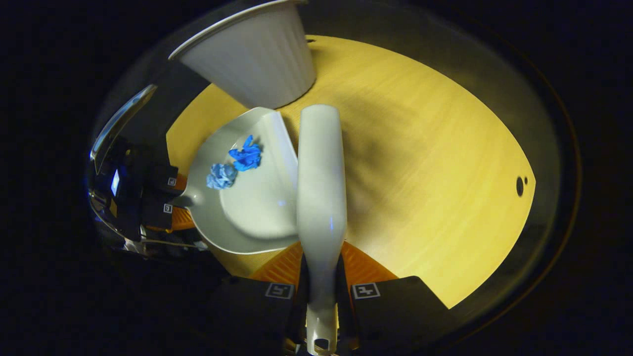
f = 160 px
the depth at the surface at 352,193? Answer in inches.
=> 7in
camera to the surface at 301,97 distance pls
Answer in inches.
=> 8in
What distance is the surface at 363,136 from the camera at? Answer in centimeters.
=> 19cm
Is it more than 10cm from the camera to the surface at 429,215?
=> yes
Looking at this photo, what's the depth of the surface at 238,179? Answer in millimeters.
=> 221mm
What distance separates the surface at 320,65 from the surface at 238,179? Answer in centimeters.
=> 26cm
